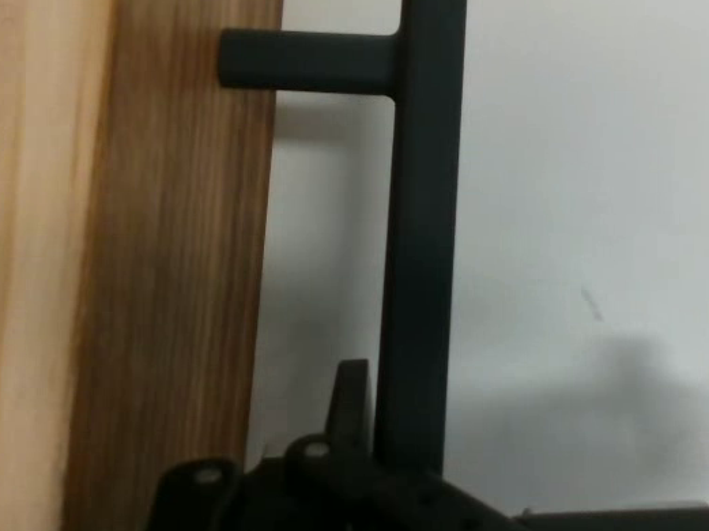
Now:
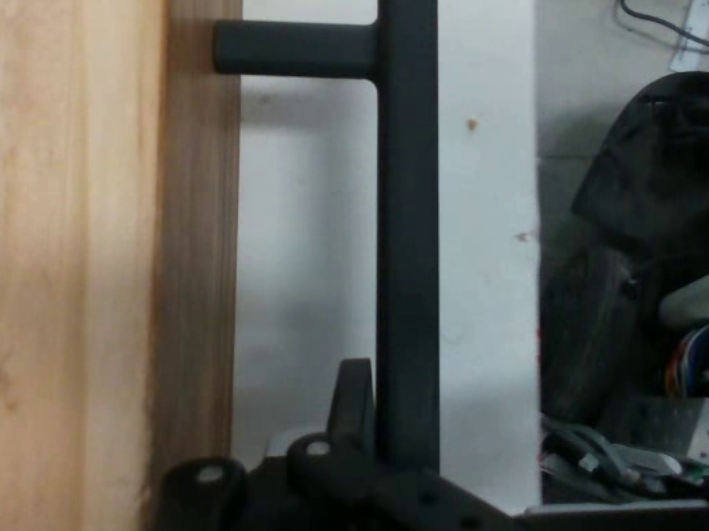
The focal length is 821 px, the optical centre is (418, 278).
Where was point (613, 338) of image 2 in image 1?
out of view
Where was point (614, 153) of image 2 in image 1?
out of view
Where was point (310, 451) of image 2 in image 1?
on the gripper
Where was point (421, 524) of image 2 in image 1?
on the gripper
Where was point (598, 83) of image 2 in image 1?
out of view
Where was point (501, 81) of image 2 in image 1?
out of view
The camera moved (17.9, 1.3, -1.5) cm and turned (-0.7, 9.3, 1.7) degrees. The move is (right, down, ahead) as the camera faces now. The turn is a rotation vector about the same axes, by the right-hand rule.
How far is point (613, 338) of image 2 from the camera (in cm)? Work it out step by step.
In image 1: out of view, so can't triangulate
Depth ~ 69.0 cm
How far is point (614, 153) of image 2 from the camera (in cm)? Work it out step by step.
In image 1: out of view, so can't triangulate
Depth ~ 76.7 cm
